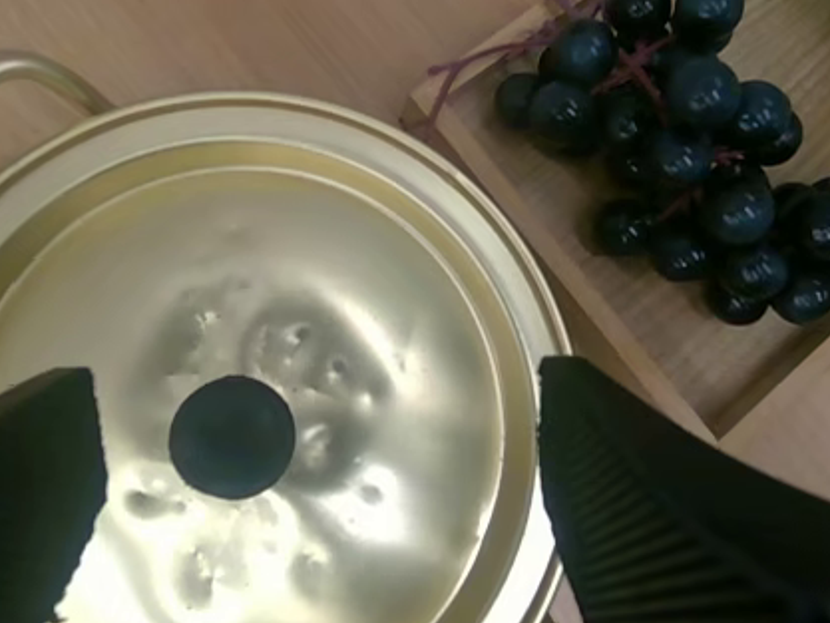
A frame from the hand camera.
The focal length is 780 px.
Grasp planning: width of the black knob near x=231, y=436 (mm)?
About 26 mm

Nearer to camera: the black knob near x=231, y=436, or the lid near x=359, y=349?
The black knob

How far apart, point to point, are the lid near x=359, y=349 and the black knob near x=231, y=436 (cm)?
About 4 cm

